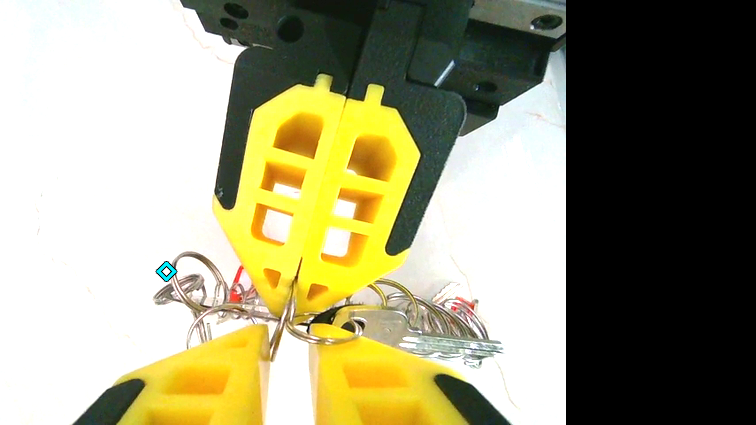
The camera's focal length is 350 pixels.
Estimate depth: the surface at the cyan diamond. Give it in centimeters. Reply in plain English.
The surface at the cyan diamond sits about 30.0cm away.

